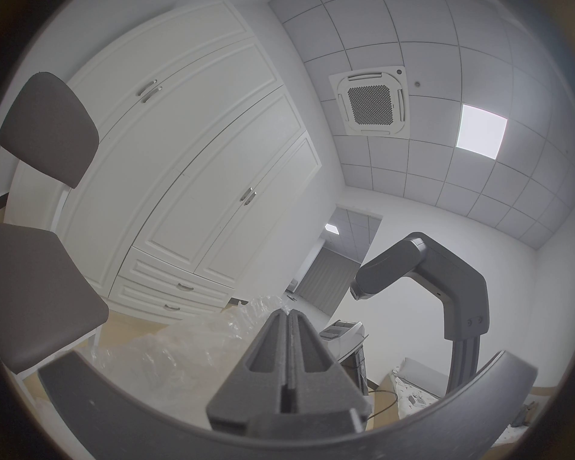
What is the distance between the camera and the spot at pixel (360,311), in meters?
1.924
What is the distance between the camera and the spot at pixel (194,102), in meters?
0.556
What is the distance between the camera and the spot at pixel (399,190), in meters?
2.280
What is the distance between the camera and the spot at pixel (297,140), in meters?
1.096
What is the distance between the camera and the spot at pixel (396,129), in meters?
1.461
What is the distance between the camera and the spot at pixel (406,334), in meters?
1.483
